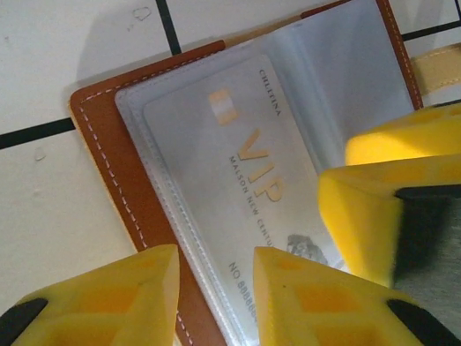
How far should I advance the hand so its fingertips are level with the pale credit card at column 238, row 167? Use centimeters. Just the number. 3.4
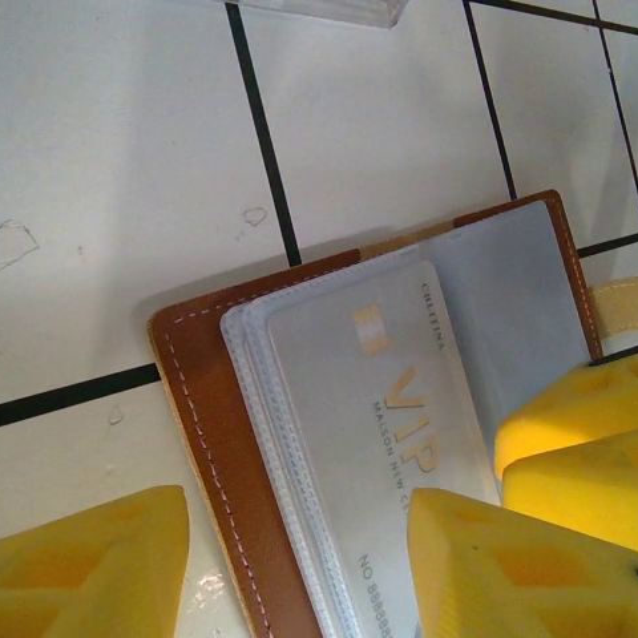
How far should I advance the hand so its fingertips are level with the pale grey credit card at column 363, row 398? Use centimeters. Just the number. 3.2
